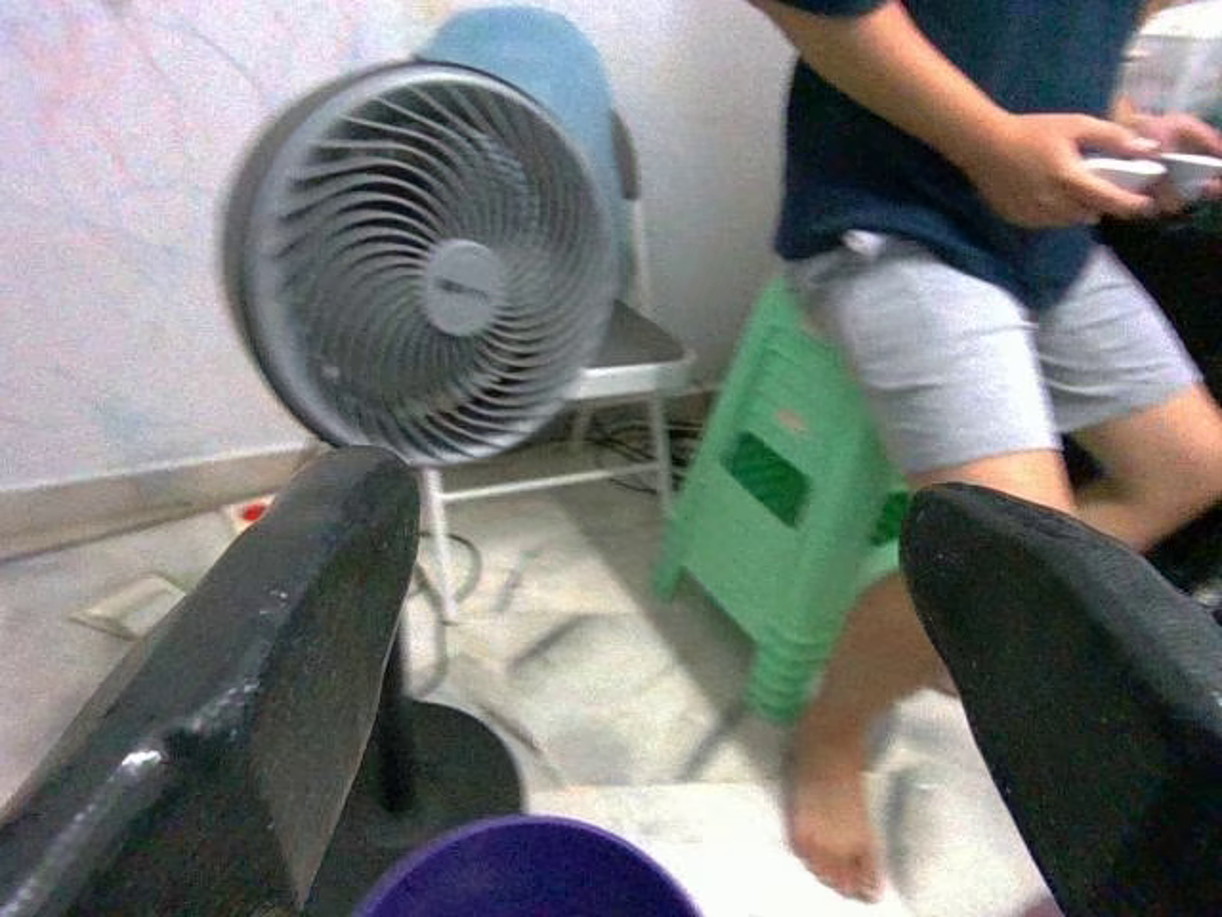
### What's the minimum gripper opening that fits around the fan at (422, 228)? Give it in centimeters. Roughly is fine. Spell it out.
Twenty-six centimetres

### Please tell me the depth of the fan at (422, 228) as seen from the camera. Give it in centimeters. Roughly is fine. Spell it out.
Forty-seven centimetres

